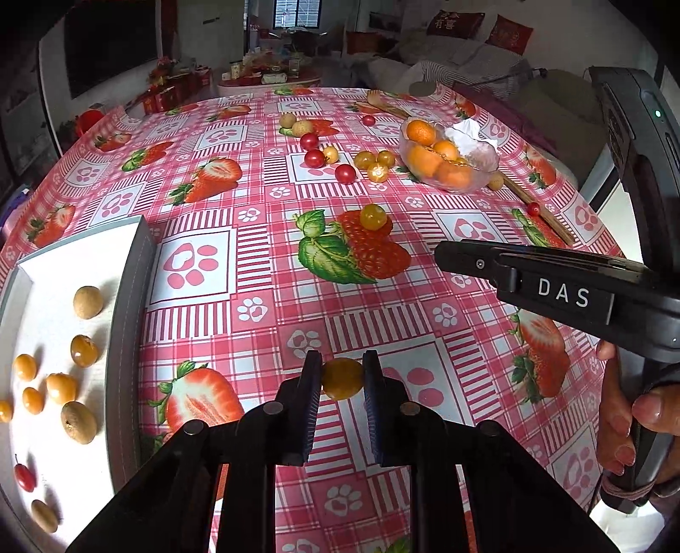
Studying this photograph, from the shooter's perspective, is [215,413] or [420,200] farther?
[420,200]

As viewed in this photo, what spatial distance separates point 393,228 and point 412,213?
0.103 feet

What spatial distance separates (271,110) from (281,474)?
1.640ft

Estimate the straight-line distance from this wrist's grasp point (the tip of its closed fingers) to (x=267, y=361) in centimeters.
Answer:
4.6

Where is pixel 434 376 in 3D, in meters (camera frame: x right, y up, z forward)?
(0.057, -0.053, 0.149)

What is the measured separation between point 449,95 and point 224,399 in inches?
27.79

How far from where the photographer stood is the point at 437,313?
174mm

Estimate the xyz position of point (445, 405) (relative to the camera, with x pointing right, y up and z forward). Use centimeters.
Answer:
(6.2, -6.9, 13.9)

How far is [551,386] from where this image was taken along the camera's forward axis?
0.147m

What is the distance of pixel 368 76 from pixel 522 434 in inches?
109.24

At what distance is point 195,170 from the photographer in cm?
24.8

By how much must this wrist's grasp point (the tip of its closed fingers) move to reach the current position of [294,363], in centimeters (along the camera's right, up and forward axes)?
(-2.7, -0.7, 1.5)

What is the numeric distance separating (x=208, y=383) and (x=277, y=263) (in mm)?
96

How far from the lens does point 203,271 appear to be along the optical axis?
0.173m

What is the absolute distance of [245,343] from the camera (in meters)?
0.148

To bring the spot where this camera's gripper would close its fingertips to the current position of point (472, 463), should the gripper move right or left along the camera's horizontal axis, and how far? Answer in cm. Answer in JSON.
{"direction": "right", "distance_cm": 3.7}

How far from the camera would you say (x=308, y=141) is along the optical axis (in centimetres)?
27.1

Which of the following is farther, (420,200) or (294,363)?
(420,200)

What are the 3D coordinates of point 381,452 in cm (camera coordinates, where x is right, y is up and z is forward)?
(1.1, -4.8, 6.7)

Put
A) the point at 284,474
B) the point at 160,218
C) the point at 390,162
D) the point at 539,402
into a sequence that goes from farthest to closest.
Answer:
the point at 390,162 > the point at 160,218 > the point at 539,402 > the point at 284,474

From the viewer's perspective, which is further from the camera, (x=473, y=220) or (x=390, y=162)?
(x=390, y=162)

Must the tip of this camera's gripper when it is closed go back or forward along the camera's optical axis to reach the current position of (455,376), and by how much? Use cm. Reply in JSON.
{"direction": "forward", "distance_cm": 1.9}

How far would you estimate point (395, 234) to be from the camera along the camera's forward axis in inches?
8.39

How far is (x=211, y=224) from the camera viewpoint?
0.199 metres

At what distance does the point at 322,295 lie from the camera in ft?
0.568

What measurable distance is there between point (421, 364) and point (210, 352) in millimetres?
130

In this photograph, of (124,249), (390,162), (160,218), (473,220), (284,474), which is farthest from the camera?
(390,162)
